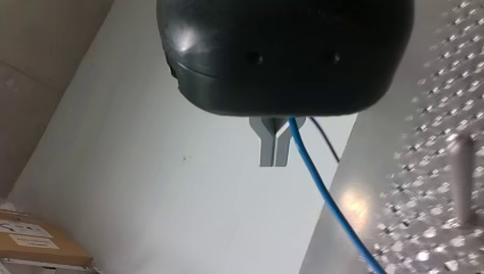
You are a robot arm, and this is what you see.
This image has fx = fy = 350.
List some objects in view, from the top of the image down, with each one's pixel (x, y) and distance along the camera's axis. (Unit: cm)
1. gray metal rod: [461, 151], 29.6 cm
2. textured metal sheet: [418, 230], 28.8 cm
3. brown cardboard box: [22, 236], 127.1 cm

